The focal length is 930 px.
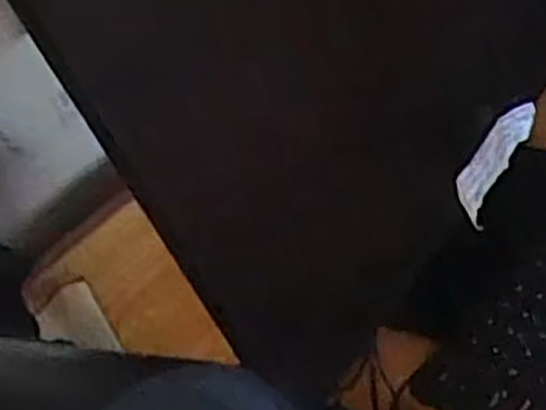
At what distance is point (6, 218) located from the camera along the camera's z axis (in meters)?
0.62

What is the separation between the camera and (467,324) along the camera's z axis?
0.62m

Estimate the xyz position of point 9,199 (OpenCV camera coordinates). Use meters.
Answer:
(-0.159, -0.002, 0.621)

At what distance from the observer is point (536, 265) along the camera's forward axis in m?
0.65

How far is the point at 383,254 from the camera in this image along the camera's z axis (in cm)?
68.1

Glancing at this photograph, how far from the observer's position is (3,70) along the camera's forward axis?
0.58 metres

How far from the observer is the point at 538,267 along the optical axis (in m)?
0.65

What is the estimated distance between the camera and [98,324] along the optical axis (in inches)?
23.31

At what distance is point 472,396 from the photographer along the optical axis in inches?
22.75

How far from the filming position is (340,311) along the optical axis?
2.281ft

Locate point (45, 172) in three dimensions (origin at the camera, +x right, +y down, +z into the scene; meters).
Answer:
(-0.140, -0.020, 0.631)

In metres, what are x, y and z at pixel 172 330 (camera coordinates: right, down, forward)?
(-0.062, 0.080, 0.615)
